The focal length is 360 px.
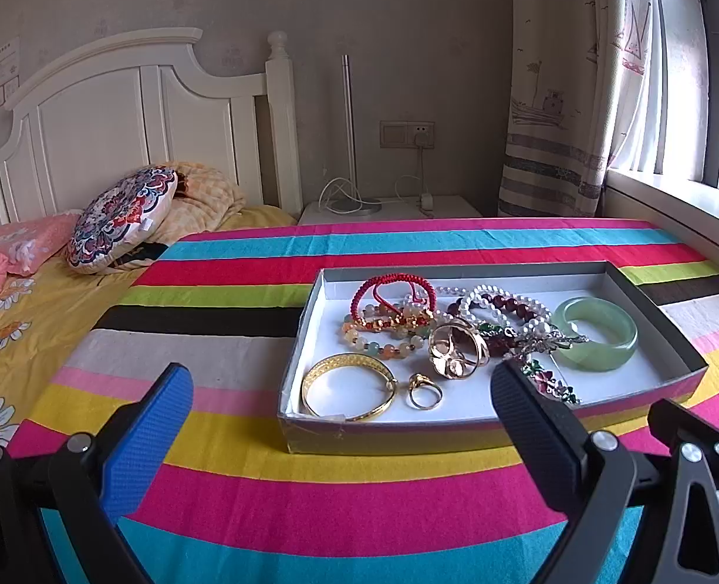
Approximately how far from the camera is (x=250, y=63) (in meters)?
0.920

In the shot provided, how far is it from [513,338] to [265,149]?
3.317ft

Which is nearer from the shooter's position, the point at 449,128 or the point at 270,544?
the point at 270,544

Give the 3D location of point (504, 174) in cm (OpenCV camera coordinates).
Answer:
(39.5, -30.9, 88.7)

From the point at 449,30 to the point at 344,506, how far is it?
3.908ft

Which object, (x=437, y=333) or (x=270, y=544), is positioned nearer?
(x=270, y=544)

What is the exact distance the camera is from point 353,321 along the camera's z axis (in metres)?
0.287

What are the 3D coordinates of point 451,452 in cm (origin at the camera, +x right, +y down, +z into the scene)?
(5.1, 9.0, 18.4)

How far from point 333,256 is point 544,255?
0.257m

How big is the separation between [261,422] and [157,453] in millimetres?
135

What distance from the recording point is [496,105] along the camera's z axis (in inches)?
39.27

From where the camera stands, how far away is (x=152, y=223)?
2.356 feet

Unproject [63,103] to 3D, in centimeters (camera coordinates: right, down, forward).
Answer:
(-111.3, -68.7, 87.6)

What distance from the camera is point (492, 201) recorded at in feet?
3.797

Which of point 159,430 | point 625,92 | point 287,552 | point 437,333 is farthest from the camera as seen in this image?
point 625,92

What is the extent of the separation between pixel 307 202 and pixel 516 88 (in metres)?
0.730

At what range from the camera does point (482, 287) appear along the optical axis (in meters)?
0.301

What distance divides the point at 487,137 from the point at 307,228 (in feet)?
2.762

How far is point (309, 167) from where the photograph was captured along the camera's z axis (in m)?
1.090

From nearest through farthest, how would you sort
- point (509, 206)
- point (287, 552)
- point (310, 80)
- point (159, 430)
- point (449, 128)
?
point (159, 430)
point (287, 552)
point (509, 206)
point (310, 80)
point (449, 128)

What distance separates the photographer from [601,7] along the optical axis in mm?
418

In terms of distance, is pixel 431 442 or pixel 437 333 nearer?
pixel 431 442

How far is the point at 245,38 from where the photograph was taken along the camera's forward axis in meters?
0.876
